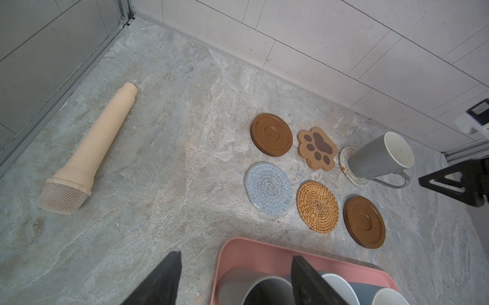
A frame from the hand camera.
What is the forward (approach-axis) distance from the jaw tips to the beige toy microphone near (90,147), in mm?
186 mm from the fingertips.
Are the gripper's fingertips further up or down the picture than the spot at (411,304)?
In the picture, the gripper's fingertips appear further up.
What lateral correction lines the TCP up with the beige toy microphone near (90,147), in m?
Just about 0.221 m to the left.
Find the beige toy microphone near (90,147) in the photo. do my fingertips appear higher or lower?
In the photo, the fingertips appear lower than the beige toy microphone near (90,147).
